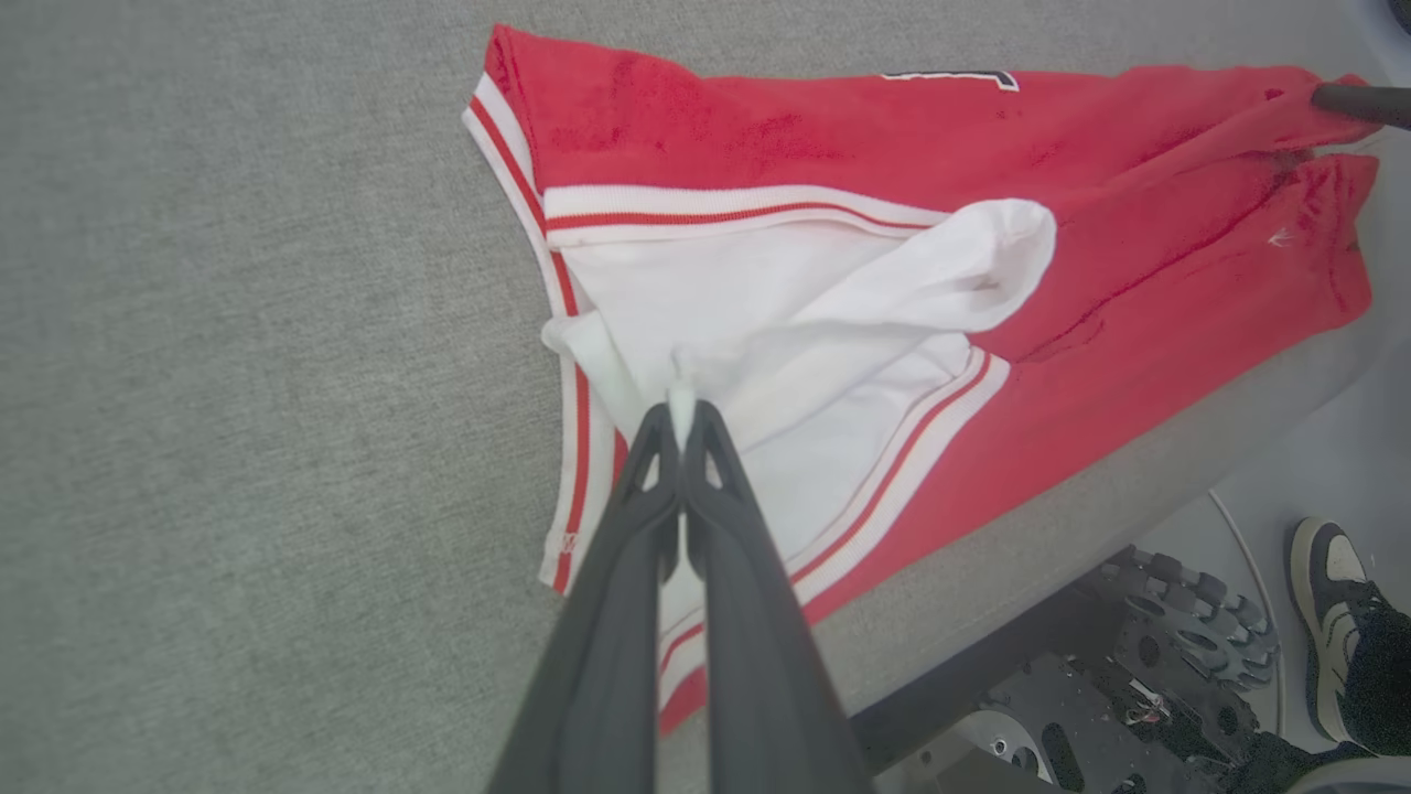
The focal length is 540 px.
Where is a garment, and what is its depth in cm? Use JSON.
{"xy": [736, 180], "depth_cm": 19.0}
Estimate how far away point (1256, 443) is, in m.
0.260
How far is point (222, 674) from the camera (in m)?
0.133
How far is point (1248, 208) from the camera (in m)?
0.265
